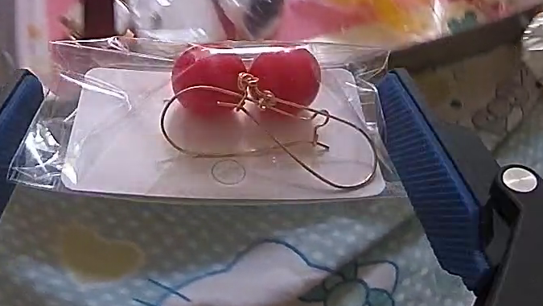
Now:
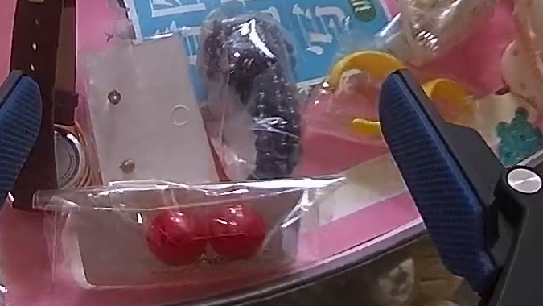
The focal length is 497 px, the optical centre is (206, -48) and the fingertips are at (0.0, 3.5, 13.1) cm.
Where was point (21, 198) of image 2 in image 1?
[79, 38]
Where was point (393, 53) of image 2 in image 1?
out of view
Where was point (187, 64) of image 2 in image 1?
out of view
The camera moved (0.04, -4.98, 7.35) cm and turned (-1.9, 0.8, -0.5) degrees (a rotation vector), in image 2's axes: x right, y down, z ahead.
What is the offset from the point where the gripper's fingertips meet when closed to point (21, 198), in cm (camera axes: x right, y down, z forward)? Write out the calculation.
Match in image 1: (79, 38)
Lens distortion: too large to triangulate
Estimated depth ≈ 13.4 cm
Right of the camera ≈ -5.8 cm
Down from the camera ≈ 7.7 cm
From the fingertips = (right, down, depth) - fingertips = (-5.8, 7.7, 13.4) - (0.0, 3.5, 13.1) = (-5.8, 4.2, 0.3) cm
Between the fingers? no
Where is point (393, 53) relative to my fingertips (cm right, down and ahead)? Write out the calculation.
Match in image 1: out of view, so can't triangulate
Estimated depth ≈ 20.6 cm
Right of the camera ≈ 8.3 cm
Down from the camera ≈ 4.5 cm
From the fingertips = (right, down, depth) - fingertips = (8.3, 4.5, 20.6) - (0.0, 3.5, 13.1) = (8.3, 1.0, 7.5) cm
Between the fingers? no
